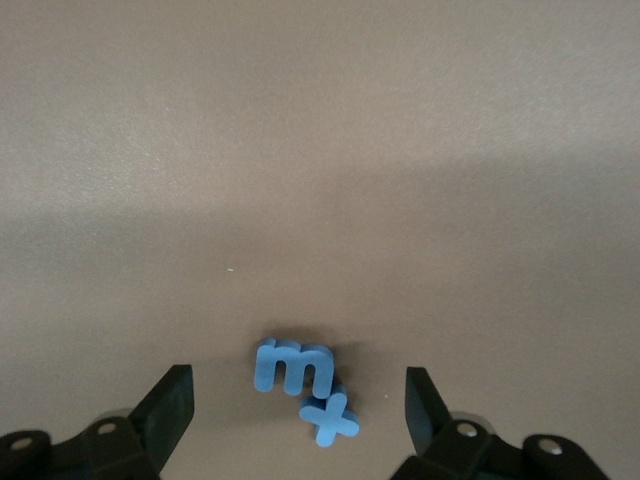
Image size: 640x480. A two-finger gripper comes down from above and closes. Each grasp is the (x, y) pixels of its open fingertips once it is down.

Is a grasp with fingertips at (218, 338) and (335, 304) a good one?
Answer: No

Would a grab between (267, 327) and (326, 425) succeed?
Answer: No

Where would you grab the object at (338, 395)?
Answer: [[254, 319], [359, 445]]

